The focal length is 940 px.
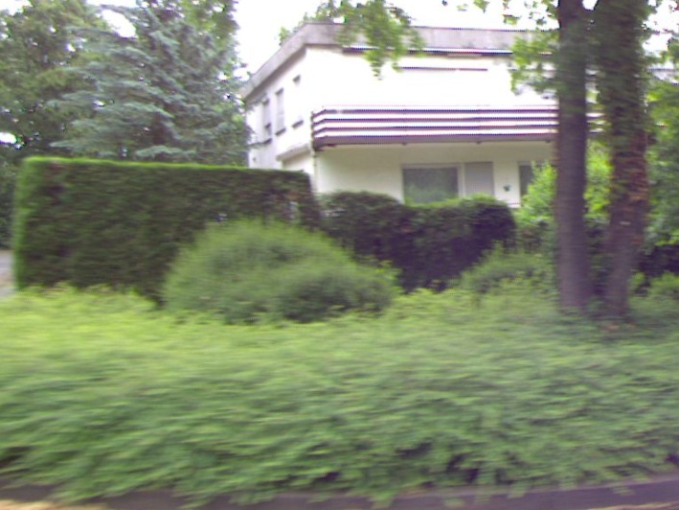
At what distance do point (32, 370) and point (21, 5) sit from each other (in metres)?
45.6

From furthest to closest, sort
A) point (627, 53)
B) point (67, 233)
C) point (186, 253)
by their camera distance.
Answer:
point (67, 233)
point (186, 253)
point (627, 53)

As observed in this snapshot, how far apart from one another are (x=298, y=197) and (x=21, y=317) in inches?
217

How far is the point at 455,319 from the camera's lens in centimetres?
868

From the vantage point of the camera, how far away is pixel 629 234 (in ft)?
29.8

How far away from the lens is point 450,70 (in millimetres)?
28868

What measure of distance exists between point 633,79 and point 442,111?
1813 centimetres

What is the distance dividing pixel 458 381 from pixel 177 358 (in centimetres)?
203

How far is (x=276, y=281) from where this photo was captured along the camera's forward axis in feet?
34.6

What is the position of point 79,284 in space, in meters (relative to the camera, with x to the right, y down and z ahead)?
(-3.46, 0.37, 13.72)

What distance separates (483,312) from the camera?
29.9 ft

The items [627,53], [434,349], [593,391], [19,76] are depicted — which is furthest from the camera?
[19,76]

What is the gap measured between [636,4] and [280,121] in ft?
77.5

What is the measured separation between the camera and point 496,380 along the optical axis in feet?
20.6

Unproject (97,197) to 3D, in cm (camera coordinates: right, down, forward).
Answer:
(-324, -76, 1372)

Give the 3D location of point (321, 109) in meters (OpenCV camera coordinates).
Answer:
(-0.46, -4.04, 27.72)

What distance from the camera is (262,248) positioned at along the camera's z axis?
11.7 metres

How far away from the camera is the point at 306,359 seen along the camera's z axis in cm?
664

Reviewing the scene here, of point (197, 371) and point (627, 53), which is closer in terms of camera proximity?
point (197, 371)

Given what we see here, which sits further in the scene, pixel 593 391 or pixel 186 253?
pixel 186 253

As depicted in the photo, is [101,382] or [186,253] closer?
[101,382]

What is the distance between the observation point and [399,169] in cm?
2859

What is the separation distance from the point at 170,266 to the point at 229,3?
3.61m
